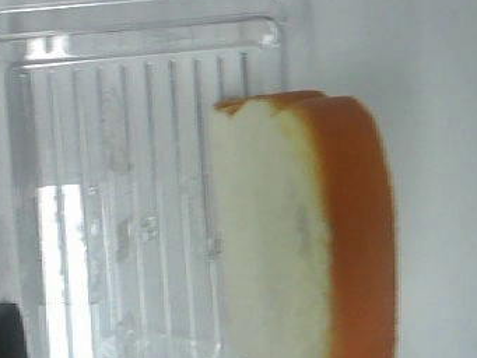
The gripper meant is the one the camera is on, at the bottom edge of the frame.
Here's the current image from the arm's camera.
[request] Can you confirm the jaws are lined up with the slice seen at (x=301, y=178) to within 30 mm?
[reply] Yes.
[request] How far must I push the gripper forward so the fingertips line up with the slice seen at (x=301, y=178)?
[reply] Roughly 7.6 cm.
